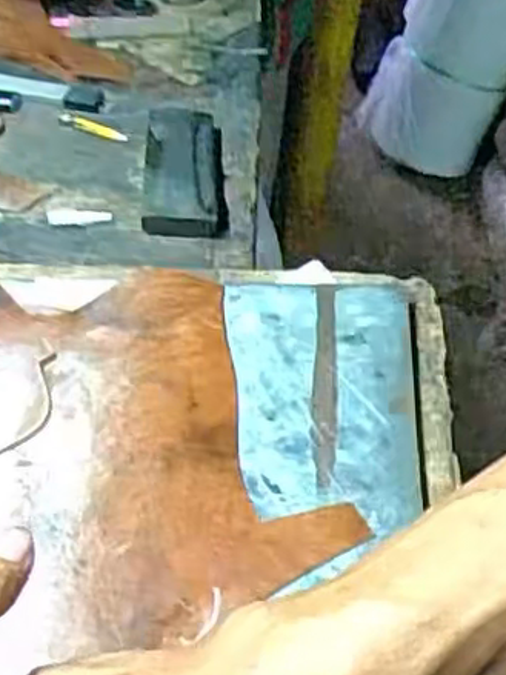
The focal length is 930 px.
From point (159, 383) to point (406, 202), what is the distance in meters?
1.706

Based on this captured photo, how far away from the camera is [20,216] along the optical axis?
652 millimetres

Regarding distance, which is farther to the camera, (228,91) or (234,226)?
(228,91)

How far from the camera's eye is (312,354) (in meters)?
0.513

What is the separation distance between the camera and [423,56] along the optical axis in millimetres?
2251

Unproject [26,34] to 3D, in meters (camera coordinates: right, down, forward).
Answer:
(-0.203, -0.274, 0.861)

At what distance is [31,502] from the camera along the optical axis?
0.446 metres

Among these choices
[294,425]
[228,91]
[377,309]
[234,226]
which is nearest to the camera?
[294,425]

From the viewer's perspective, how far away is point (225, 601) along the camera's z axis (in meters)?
0.410

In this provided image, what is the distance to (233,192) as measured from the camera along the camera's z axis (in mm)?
693

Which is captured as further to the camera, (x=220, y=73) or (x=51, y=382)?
(x=220, y=73)

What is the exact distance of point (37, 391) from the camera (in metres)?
0.490

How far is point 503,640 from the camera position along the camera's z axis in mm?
260

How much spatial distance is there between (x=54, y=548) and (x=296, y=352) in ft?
0.547

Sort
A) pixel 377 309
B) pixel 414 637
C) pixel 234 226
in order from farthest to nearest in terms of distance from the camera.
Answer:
pixel 234 226, pixel 377 309, pixel 414 637

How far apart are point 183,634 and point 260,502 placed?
0.246ft

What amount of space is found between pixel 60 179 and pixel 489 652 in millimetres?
510

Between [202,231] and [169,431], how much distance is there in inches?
8.14

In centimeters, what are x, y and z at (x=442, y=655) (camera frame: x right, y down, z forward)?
(5.3, 8.8, 25.5)

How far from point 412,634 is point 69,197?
1.568 ft

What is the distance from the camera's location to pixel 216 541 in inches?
16.97

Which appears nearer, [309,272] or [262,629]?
[262,629]

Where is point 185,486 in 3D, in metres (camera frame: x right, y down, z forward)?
(-0.032, 0.072, 0.450)
